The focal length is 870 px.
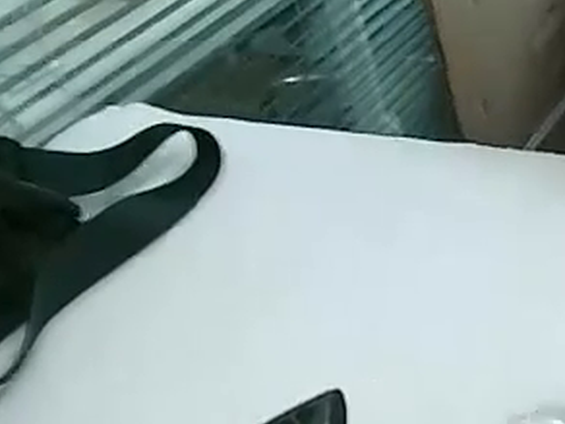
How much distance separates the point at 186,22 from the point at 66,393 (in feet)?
1.97

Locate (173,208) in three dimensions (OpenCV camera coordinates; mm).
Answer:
(-73, -2, 605)

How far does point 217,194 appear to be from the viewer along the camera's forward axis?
608 mm

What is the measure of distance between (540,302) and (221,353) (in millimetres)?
173

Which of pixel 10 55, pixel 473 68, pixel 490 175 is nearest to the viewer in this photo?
pixel 490 175

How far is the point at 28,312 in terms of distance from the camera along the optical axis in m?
0.56

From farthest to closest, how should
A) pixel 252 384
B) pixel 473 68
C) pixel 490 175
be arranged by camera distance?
pixel 473 68 → pixel 490 175 → pixel 252 384

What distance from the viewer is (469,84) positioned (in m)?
1.27

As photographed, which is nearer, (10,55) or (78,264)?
(78,264)

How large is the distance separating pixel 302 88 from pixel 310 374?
779 millimetres

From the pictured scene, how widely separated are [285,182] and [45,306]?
0.556 ft

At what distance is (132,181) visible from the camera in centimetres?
65.2

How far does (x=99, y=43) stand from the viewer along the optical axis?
930 millimetres

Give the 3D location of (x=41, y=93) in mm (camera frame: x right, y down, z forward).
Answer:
(-224, -109, 879)

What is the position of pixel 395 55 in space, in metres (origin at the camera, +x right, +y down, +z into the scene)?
(0.159, -0.220, 1.240)

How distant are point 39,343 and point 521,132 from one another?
3.412 ft

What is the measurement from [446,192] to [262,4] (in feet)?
2.02

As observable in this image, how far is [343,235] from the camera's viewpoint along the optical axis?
527mm

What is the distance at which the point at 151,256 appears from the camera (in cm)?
57.3

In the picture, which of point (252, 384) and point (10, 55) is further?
point (10, 55)

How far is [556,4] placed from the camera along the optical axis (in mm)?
1431

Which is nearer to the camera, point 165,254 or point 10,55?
point 165,254

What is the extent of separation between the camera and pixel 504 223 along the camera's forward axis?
486 mm
